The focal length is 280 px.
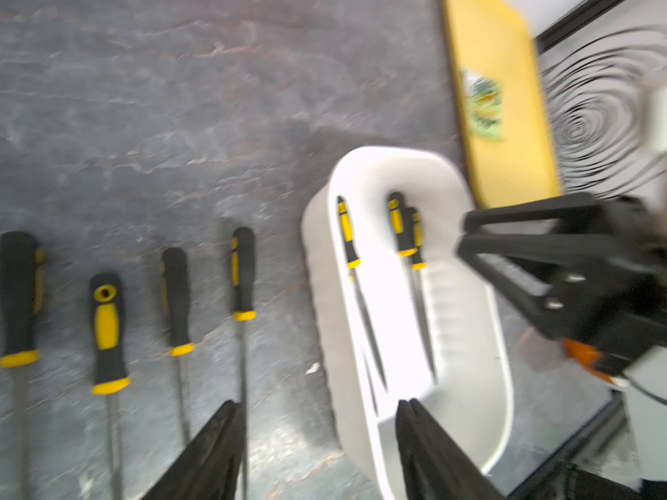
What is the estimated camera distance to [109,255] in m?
0.162

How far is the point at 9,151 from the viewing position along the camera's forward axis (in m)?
0.145

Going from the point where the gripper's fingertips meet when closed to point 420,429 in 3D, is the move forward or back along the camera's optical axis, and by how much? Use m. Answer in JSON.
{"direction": "back", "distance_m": 0.018}

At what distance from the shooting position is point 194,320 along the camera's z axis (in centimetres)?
18.2

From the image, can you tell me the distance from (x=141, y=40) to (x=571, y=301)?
32.2 centimetres

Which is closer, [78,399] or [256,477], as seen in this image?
[78,399]

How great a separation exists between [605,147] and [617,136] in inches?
0.93

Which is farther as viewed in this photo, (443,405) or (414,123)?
(414,123)

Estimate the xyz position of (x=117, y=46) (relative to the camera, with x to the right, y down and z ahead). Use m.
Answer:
(-0.147, -0.130, 0.183)

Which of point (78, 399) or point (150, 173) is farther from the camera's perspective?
point (150, 173)

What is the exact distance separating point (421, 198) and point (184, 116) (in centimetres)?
22.3

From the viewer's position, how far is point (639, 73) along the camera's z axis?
0.578 meters

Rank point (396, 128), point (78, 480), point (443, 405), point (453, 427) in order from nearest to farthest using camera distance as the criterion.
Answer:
1. point (78, 480)
2. point (453, 427)
3. point (443, 405)
4. point (396, 128)

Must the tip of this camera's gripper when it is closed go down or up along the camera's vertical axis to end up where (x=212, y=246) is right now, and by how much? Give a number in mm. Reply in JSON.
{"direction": "up", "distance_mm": 54}

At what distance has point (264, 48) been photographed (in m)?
0.249

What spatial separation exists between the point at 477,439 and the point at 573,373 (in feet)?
1.234

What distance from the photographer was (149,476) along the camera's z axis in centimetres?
15.7

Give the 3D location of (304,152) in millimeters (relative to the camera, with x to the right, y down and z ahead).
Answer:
(-27, -83, 254)

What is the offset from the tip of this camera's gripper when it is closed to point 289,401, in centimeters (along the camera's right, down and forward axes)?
(-2.9, 5.6, 11.5)

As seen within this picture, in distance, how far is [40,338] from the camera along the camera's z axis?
140 mm

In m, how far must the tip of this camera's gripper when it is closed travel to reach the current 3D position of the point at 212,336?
0.121

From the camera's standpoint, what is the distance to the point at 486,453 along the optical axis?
233 millimetres

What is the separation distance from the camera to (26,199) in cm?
14.6

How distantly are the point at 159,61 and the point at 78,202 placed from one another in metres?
0.112

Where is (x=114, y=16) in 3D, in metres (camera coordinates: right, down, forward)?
(-0.150, -0.150, 0.185)

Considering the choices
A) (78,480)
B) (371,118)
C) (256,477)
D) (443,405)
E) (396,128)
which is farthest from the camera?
(396,128)

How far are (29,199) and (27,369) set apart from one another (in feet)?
0.282
